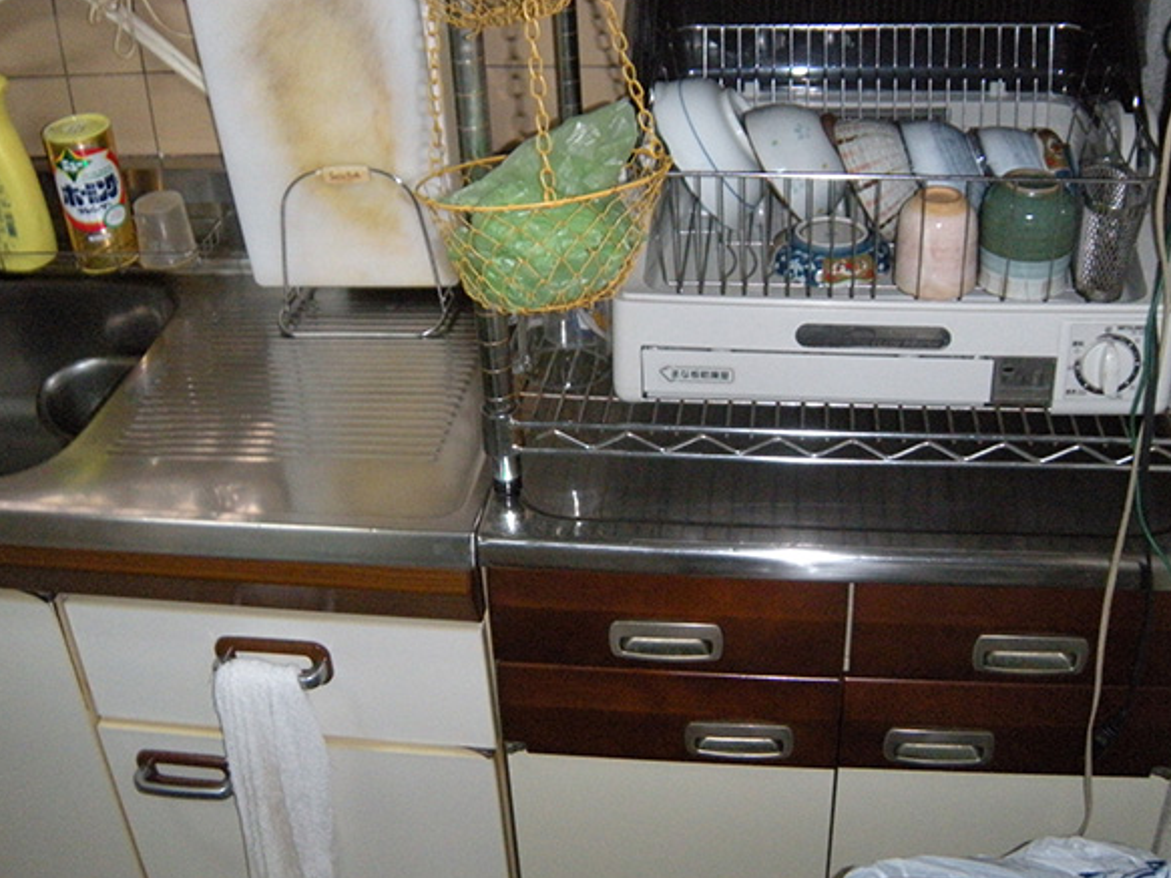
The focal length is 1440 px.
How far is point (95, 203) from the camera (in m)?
1.586
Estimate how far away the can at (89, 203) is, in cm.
162.4
